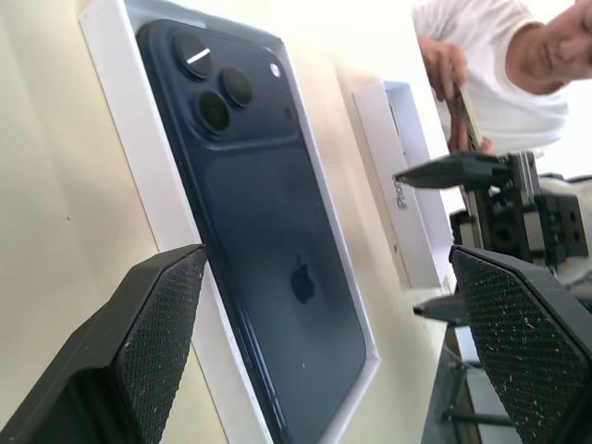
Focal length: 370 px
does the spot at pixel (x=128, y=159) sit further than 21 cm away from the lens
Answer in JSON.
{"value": false}
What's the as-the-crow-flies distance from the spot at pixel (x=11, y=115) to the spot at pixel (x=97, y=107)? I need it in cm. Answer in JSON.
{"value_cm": 2.6}
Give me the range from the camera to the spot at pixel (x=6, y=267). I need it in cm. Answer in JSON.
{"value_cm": 9.4}
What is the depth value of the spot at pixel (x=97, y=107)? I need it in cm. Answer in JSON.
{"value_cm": 12.4}
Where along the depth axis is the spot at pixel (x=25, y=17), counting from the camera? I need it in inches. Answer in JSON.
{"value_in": 4.3}
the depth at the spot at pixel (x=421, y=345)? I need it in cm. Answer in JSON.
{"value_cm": 34.8}
